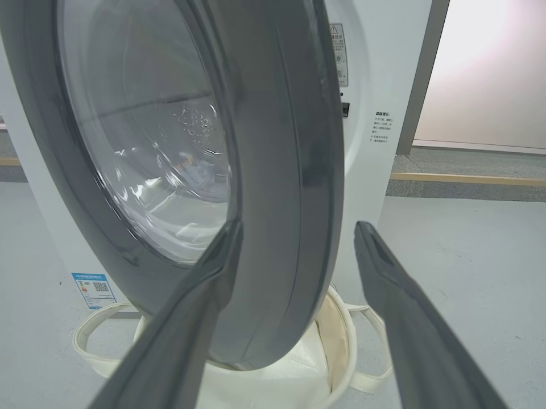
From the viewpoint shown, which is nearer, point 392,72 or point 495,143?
point 392,72

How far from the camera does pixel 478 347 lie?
1.954ft

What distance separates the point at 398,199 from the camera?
1195mm

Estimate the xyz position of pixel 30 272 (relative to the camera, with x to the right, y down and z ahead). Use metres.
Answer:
(-0.674, 0.190, 0.839)

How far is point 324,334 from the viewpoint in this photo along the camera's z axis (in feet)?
1.579

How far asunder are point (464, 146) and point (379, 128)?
1386 millimetres

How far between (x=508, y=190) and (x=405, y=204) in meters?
0.535

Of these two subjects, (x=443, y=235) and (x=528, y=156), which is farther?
(x=528, y=156)

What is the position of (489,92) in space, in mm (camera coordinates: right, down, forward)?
(1169, -608, 1335)

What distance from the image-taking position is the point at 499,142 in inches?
57.30

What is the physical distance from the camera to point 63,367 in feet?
1.949

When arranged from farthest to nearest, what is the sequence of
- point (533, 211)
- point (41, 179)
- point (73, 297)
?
1. point (533, 211)
2. point (73, 297)
3. point (41, 179)

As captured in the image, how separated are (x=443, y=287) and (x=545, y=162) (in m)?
1.206

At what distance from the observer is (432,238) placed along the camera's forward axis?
3.109ft

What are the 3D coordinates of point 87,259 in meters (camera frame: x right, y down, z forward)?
(-0.358, 0.108, 0.582)

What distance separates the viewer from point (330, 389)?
0.406 m

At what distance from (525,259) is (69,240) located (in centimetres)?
127.8

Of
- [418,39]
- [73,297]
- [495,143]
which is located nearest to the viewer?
[418,39]

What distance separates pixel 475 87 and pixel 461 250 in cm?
100.9

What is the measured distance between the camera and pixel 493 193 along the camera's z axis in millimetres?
1185

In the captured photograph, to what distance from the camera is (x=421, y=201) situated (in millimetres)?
1176

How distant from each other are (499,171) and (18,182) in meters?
2.225
